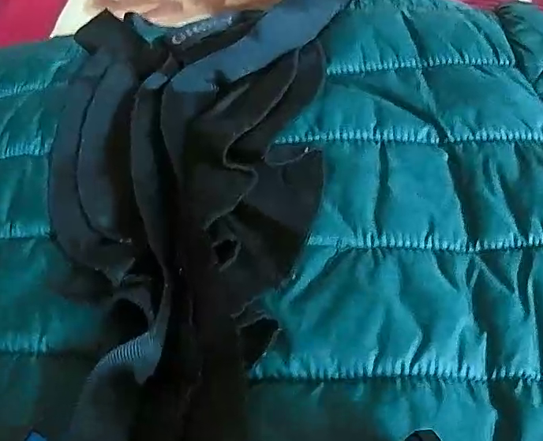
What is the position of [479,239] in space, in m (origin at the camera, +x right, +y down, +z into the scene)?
(0.075, 0.004, 0.164)

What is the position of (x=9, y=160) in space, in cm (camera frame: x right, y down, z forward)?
(-11.9, -3.2, 20.2)

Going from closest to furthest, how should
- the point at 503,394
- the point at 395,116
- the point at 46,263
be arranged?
1. the point at 503,394
2. the point at 46,263
3. the point at 395,116

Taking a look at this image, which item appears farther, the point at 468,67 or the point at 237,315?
the point at 468,67

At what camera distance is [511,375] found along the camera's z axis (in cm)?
13.2

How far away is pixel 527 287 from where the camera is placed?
0.490ft

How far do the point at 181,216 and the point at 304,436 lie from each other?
0.083m

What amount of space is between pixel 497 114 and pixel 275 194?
0.357 ft

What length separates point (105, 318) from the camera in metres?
0.145

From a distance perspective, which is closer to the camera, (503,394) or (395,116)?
(503,394)

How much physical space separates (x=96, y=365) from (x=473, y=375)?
0.112 meters

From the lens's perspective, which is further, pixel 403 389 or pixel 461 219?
pixel 461 219

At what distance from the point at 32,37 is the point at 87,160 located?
0.770 ft

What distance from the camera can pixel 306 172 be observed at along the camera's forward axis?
0.184m

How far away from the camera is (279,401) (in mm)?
128

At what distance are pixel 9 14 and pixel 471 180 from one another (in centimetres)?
43.5

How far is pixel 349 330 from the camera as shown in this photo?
0.465 feet

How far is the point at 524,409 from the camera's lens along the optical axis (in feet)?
0.404

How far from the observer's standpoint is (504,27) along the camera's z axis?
0.232 m

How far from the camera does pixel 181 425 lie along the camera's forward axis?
121 millimetres

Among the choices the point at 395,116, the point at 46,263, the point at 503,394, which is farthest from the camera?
the point at 395,116

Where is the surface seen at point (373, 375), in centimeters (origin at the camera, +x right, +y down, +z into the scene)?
(3.0, 4.3, 13.3)

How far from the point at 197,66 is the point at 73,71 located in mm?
78
